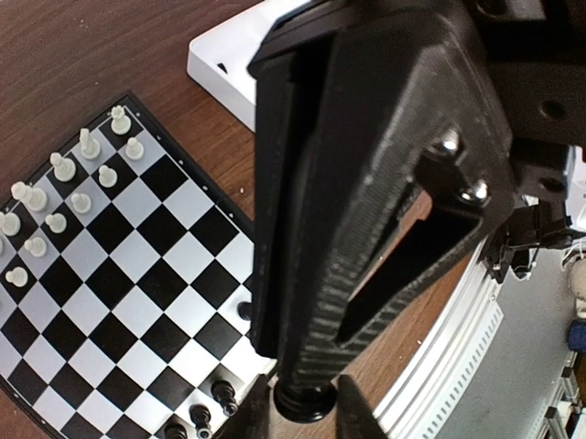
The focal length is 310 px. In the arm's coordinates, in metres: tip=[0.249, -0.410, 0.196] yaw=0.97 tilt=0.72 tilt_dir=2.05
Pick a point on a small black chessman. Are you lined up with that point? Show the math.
Small black chessman: pixel (307, 398)
Spot straight below the gripper: (304, 388)
Gap right in the picture ≈ -0.005 m
Gap up in the picture ≈ 0.002 m
Picture right, in the arm's axes = (cos(yaw), sin(yaw)) = (cos(0.97), sin(0.97)) = (0.565, 0.825)
Picture up, in the arm's axes = (-sin(yaw), cos(yaw)) = (-0.825, 0.565)
Move = gap right · picture right + gap up · picture up = -0.005 · (0.565, 0.825) + 0.002 · (-0.825, 0.565) = (-0.004, -0.003) m
New position = tip + move = (0.249, -0.410) + (-0.004, -0.003) = (0.245, -0.413) m
Distance to move = √((-0.004)² + (-0.003)²) = 0.005 m
Lined up (within 0.02 m)? 0.005 < 0.02, so yes
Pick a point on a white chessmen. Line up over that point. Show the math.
White chessmen: pixel (81, 201)
Spot straight below the gripper: (304, 388)
Gap right in the picture ≈ -0.130 m
Gap up in the picture ≈ 0.095 m
Picture right, in the arm's axes = (cos(yaw), sin(yaw)) = (cos(0.97), sin(0.97)) = (0.565, 0.825)
Picture up, in the arm's axes = (-sin(yaw), cos(yaw)) = (-0.825, 0.565)
Move = gap right · picture right + gap up · picture up = -0.130 · (0.565, 0.825) + 0.095 · (-0.825, 0.565) = (-0.152, -0.054) m
New position = tip + move = (0.249, -0.410) + (-0.152, -0.054) = (0.097, -0.464) m
Distance to move = √((-0.152)² + (-0.054)²) = 0.161 m
Lined up to begin with (within 0.02 m)? 0.161 ≥ 0.02, so no
